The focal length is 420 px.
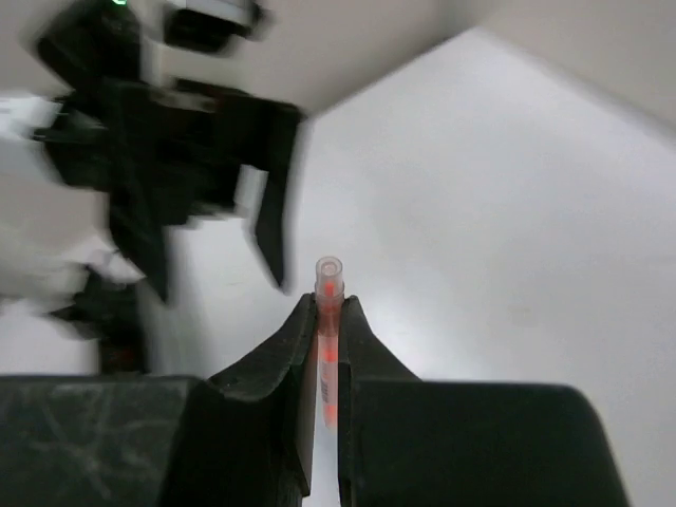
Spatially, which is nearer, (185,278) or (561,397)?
(561,397)

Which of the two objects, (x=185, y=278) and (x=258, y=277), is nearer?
(x=258, y=277)

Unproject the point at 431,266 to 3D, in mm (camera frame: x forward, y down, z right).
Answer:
(555, 22, 112)

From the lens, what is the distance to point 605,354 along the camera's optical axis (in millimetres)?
426

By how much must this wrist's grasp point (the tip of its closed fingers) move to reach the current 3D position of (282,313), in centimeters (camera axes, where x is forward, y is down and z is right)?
(44.9, 7.1, -8.7)

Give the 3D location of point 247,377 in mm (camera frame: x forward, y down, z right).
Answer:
(76, 23, -18)

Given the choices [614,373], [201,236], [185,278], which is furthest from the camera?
[201,236]

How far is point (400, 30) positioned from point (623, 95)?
16.55 inches

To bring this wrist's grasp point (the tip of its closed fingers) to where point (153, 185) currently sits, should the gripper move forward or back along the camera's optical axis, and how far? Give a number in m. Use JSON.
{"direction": "forward", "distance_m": 0.081}

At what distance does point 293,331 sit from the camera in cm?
10.6

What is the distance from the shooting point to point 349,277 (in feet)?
1.940

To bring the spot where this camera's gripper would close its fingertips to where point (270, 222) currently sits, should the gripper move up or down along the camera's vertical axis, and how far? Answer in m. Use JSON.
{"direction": "up", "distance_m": 0.039}

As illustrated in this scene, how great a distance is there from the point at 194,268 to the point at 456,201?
1.471 ft

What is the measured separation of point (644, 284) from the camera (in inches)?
17.65

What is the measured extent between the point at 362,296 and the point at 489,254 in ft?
0.576

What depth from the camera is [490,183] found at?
1.947ft

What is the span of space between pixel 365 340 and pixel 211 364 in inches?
21.67

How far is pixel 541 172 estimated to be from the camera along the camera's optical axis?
0.573m

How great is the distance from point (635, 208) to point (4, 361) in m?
1.046

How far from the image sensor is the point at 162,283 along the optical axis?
235mm

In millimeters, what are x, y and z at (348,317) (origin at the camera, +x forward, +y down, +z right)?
(117, 19, 0)

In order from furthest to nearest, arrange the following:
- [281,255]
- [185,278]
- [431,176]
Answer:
[185,278], [431,176], [281,255]

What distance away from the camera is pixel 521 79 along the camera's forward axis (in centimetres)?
68.5

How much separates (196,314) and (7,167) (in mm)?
361

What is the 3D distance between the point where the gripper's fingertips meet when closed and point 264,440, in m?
0.098

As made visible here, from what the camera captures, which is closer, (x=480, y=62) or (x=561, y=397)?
(x=561, y=397)

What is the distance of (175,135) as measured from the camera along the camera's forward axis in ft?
0.762
